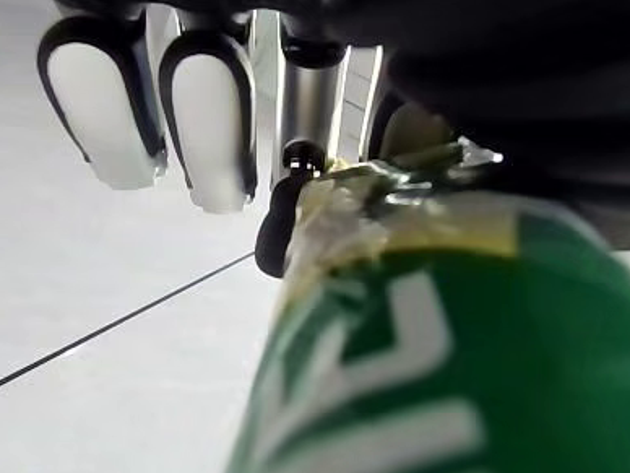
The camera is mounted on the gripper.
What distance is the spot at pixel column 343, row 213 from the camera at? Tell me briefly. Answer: About 90 mm from the camera.
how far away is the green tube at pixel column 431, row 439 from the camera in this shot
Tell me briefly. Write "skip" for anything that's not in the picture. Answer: It's roughly 57 mm from the lens.
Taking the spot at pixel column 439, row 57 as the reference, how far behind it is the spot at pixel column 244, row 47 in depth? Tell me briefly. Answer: The spot at pixel column 244, row 47 is 28 mm farther back.
